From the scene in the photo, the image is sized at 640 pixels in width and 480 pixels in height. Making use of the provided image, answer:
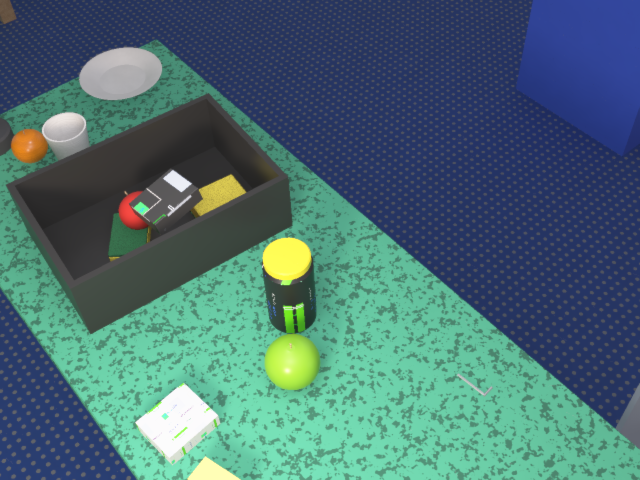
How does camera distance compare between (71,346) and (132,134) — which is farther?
(132,134)

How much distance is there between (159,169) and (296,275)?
46.0 centimetres

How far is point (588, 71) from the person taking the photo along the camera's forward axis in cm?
248.3

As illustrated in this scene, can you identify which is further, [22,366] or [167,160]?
[22,366]

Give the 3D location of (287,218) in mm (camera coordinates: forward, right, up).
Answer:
(1382, -55, 37)

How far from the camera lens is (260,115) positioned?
2.738m

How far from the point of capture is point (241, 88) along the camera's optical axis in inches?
111.48

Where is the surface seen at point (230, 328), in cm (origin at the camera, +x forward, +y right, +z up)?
(127.2, -14.0, -13.8)

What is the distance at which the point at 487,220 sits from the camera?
2.407 metres

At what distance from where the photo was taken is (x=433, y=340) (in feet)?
4.088

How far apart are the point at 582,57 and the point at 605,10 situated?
7.32 inches

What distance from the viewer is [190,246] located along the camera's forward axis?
1.279m

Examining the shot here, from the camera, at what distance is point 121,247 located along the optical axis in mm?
1346

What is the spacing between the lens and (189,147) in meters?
1.495

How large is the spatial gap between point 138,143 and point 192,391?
47.6 cm

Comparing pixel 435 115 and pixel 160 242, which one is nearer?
pixel 160 242

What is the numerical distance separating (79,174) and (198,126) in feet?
0.754
